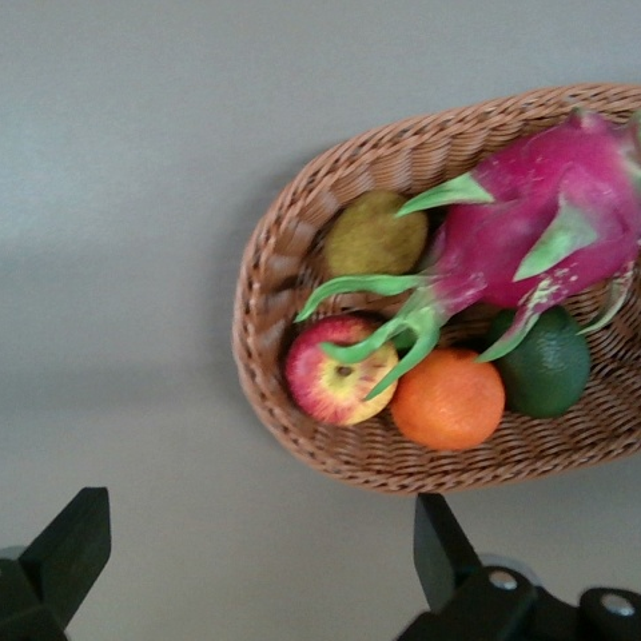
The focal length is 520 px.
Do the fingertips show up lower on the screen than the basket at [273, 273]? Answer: yes
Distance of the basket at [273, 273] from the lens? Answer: approx. 32.2 cm
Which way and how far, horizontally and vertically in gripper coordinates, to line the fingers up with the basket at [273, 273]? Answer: left 0.4 cm and up 8.1 cm
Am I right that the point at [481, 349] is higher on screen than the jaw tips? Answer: yes
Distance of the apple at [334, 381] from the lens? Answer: approx. 32.0 cm
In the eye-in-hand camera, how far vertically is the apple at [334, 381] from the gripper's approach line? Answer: up 1.4 cm
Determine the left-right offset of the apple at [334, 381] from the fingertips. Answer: right 3.4 cm
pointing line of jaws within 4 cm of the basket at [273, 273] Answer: no
